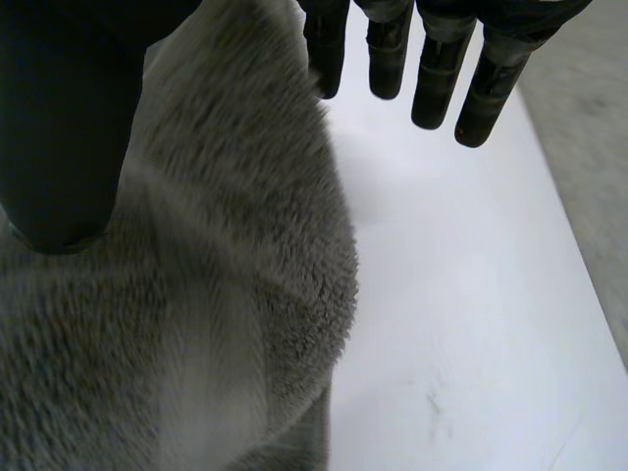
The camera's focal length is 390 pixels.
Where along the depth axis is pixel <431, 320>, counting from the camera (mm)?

288

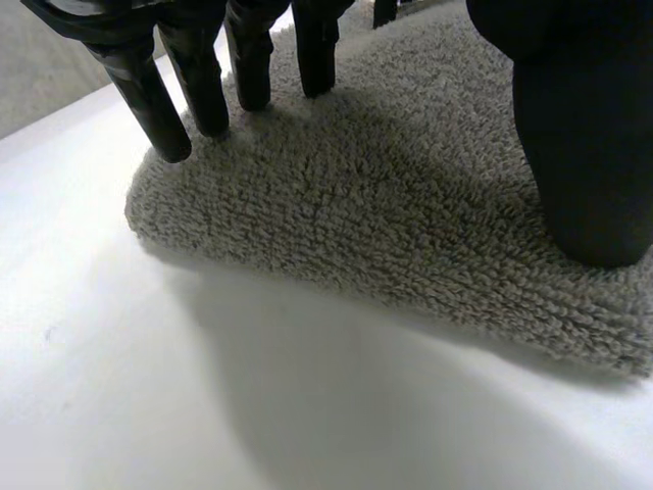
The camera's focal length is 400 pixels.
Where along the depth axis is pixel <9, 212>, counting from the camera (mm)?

296

